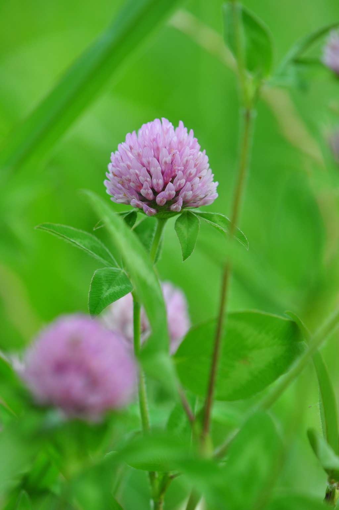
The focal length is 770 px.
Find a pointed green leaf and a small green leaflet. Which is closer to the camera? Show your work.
Pointed green leaf: pixel (142, 289), depth ≈ 14.8 cm
Small green leaflet: pixel (239, 354), depth ≈ 17.8 cm
Depths: 14.8 < 17.8
Closer to the camera: pointed green leaf
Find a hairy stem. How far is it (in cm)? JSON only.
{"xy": [228, 263], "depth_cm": 18.1}
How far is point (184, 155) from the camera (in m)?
0.180
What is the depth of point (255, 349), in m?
0.176
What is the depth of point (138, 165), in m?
0.180
